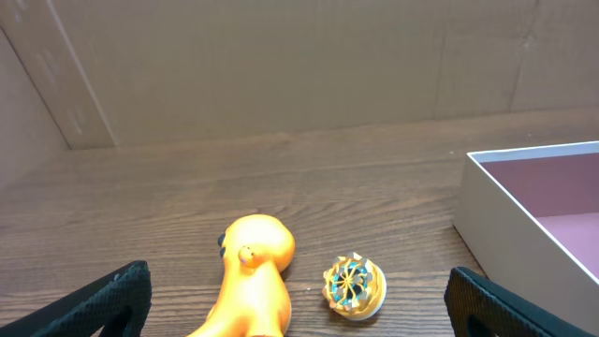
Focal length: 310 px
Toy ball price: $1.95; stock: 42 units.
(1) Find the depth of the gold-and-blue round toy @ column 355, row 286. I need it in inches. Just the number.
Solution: 9.7
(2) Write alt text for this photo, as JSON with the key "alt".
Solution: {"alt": "An orange toy and a round patterned ball on a wooden surface, with part of a white box at the right and dark gripper fingers in the lower corners."}
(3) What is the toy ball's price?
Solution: The toy ball's price is $1.95.
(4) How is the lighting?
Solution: The lighting is soft and fairly even, with no harsh shadows.
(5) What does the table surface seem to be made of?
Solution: Wood or wood-look laminate
